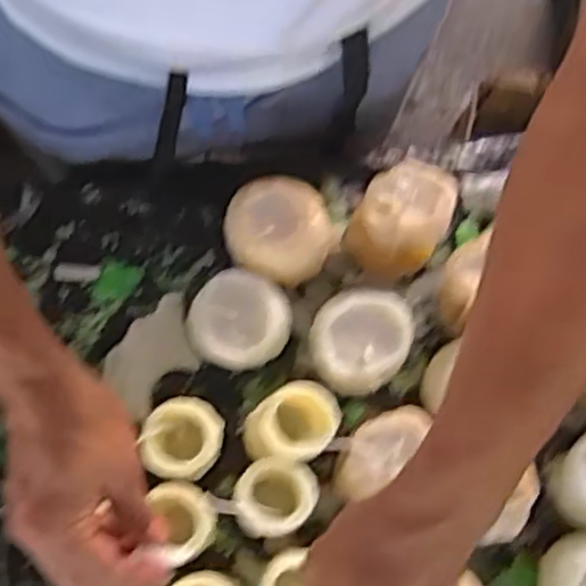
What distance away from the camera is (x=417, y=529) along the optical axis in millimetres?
404

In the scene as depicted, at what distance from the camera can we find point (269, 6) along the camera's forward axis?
0.38m

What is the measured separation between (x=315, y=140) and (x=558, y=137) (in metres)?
0.32

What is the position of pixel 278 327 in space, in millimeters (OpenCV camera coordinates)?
(-13, 29, 619)

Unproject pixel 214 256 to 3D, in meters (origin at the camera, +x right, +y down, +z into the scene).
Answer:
(-0.070, -0.029, 0.692)

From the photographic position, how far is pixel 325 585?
0.42 metres

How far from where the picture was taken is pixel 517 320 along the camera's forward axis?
1.359 feet

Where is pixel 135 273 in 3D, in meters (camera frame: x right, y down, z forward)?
(-0.137, -0.015, 0.683)

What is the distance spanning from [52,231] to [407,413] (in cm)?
33.9

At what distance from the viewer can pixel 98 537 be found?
415 mm

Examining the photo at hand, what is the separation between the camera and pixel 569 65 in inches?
16.56

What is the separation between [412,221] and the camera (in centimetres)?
63.8

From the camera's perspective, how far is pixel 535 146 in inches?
16.92

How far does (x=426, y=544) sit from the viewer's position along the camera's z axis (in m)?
0.40

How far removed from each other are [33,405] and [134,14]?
0.20 meters

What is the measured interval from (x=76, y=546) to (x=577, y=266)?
28.7cm
